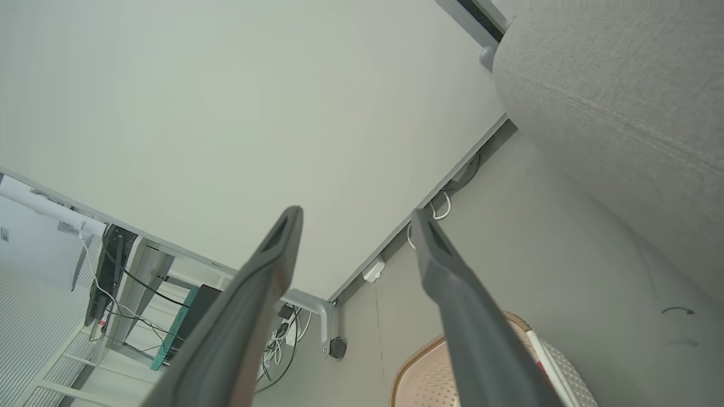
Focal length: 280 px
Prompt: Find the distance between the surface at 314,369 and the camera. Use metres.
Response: 1.045 m

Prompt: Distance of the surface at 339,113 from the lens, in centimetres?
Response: 68.5 cm

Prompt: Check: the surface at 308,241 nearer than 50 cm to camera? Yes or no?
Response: no

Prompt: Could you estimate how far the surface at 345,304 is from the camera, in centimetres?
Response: 109.0 cm

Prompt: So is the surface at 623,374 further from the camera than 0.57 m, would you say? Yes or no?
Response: no

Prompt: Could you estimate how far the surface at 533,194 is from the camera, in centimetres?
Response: 62.1 cm

